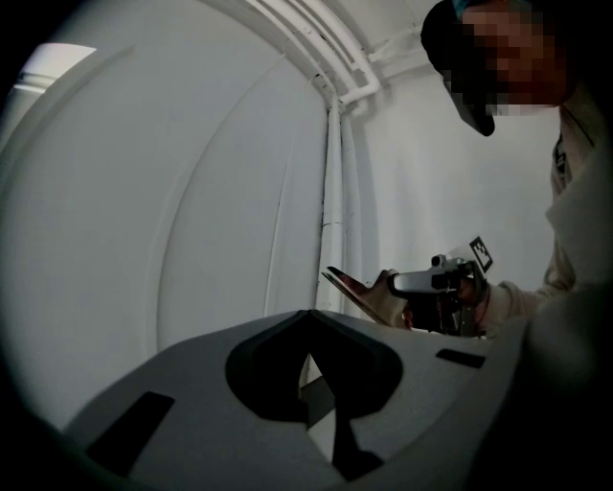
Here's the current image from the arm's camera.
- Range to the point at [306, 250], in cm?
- about 59.7 cm
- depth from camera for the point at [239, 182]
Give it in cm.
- about 39.3 cm
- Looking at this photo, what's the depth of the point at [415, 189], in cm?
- about 87.1 cm
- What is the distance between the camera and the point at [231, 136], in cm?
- about 36.8 cm
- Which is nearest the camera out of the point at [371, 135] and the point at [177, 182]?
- the point at [177, 182]
